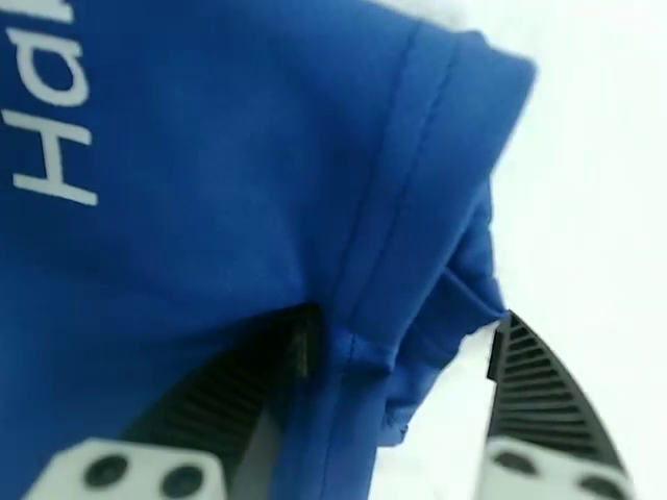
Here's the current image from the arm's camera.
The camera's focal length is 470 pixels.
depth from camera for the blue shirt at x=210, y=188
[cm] 10.7
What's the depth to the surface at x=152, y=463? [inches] 2.9
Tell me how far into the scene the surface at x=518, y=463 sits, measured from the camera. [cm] 7.5
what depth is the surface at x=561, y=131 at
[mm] 98
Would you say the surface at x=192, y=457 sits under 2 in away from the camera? No
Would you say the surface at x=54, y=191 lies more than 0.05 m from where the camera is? Yes
